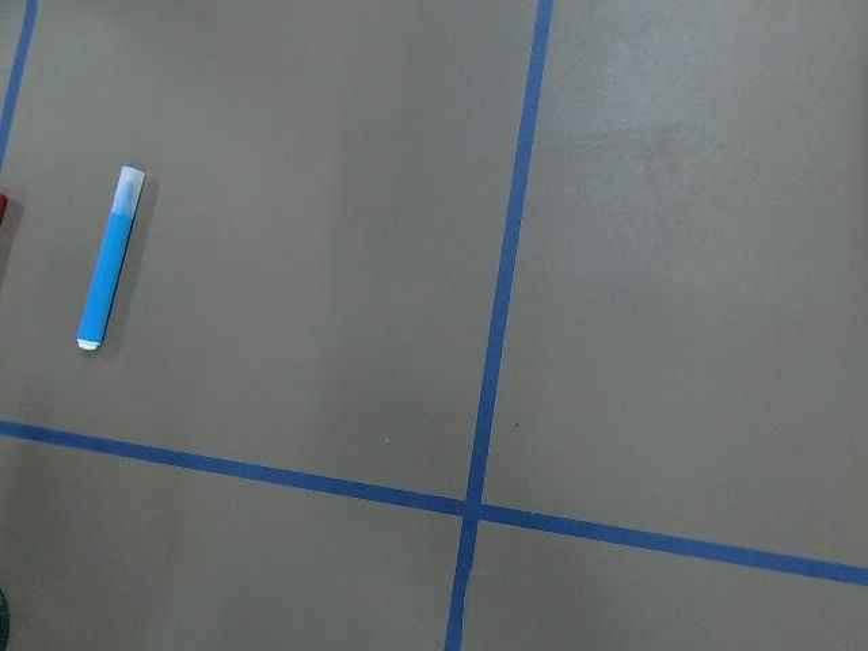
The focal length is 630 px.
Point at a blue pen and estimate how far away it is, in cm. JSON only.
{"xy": [95, 319], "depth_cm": 44.0}
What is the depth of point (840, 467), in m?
0.37
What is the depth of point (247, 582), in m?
0.41
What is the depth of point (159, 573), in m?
0.42
